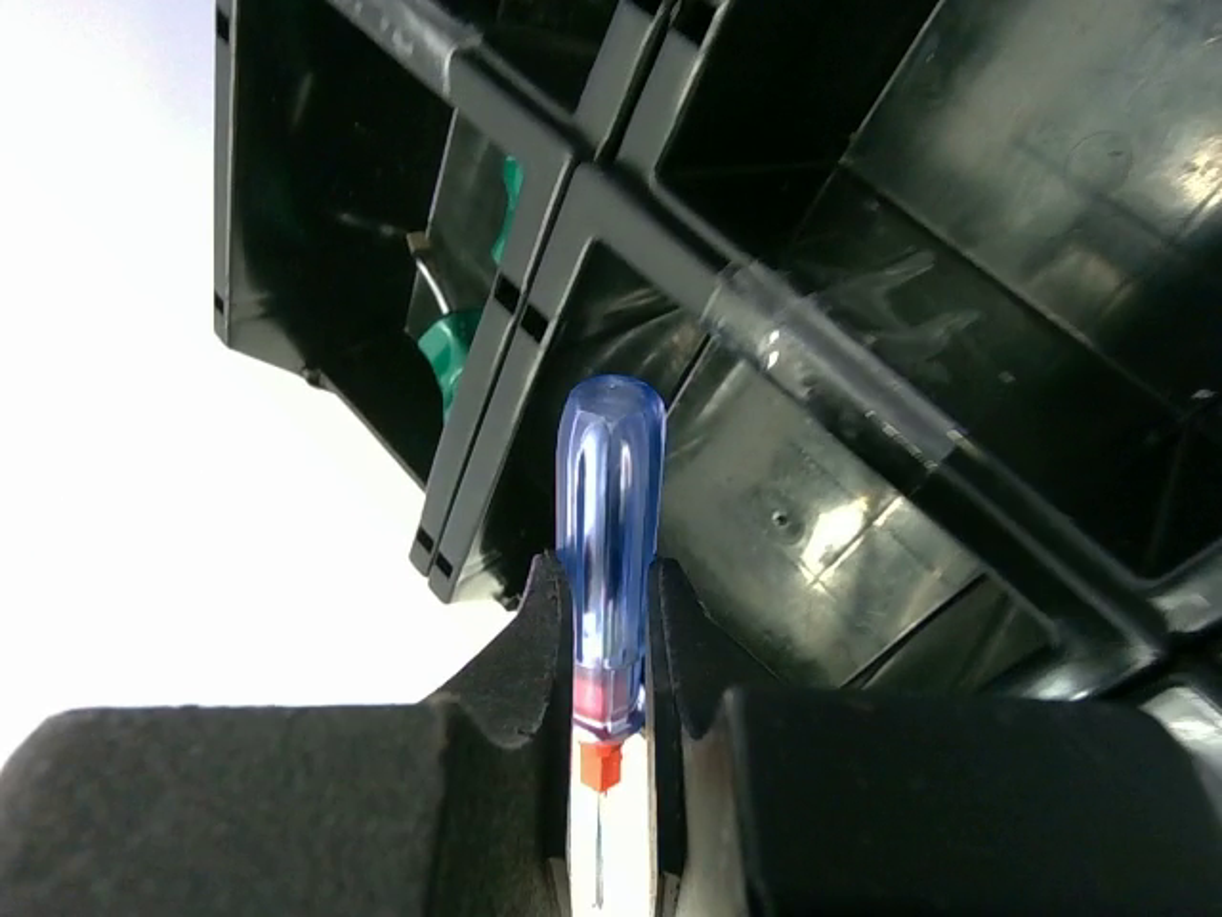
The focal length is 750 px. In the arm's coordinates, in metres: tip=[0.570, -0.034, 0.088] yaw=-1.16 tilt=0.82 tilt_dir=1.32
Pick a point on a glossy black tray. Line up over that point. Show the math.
Glossy black tray: pixel (917, 478)
Going straight down, the gripper lands at: (610, 581)
Error right in the picture ≈ 0.052 m
Error up in the picture ≈ 0.032 m
Picture right, in the arm's axes = (cos(yaw), sin(yaw)) = (cos(-1.16), sin(-1.16)) = (0.399, -0.917)
Picture up, in the arm's axes = (-sin(yaw), cos(yaw)) = (0.917, 0.399)
Move = error right × picture right + error up × picture up = 0.052 × (0.399, -0.917) + 0.032 × (0.917, 0.399) = (0.050, -0.035) m
Goal = tip + move = (0.570, -0.034) + (0.050, -0.035) = (0.620, -0.069) m
Length of the move = √(0.050² + (-0.035)²) = 0.061 m
Lined up before the move (within 0.02 m)? 0.061 ≥ 0.02, so no
